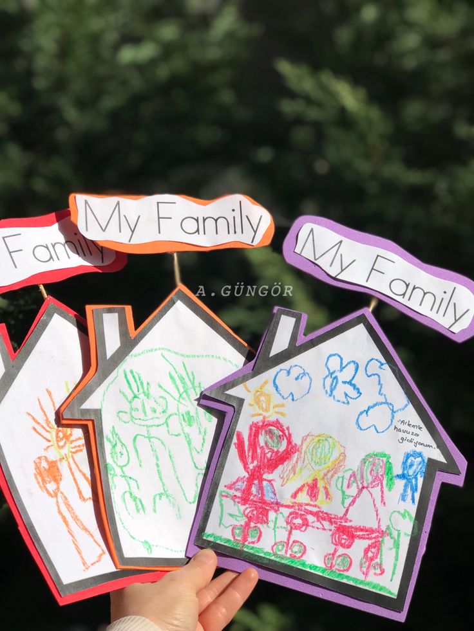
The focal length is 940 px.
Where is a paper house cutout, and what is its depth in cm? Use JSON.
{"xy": [326, 465], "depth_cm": 70.6}
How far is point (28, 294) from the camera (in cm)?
77.0
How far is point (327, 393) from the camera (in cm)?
70.9
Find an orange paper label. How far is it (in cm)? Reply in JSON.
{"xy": [171, 222], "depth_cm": 71.9}
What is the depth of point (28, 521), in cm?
68.5
